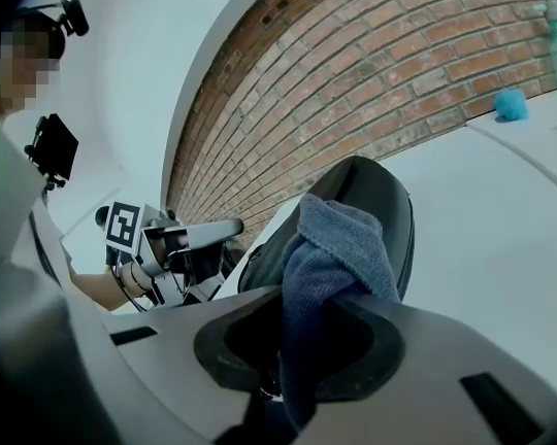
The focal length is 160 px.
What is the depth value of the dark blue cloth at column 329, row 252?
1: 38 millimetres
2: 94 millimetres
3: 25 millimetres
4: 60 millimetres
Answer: 2
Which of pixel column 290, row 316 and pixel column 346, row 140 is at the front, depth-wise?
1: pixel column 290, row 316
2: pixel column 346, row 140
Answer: 1
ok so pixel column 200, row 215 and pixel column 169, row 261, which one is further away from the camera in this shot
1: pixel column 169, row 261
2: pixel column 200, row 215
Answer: 2
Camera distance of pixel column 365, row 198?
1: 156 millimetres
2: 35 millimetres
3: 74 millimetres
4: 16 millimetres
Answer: 1
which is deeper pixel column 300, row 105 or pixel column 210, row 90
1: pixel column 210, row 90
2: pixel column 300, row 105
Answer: 1
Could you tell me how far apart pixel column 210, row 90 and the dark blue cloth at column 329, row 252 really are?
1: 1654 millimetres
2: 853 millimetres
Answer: 2
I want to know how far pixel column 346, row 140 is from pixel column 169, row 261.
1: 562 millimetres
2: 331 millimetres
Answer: 1
